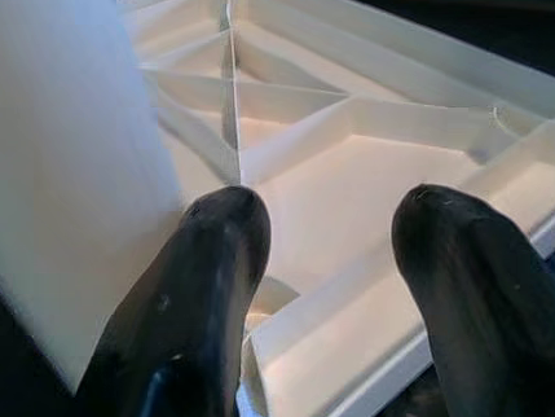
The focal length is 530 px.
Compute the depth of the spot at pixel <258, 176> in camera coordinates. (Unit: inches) 12.9
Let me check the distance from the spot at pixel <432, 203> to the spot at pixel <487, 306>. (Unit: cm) 2.6
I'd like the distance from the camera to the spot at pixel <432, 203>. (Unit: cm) 9.0
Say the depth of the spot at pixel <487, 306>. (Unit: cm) 6.7
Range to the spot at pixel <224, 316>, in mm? 66
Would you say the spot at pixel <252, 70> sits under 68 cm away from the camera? yes
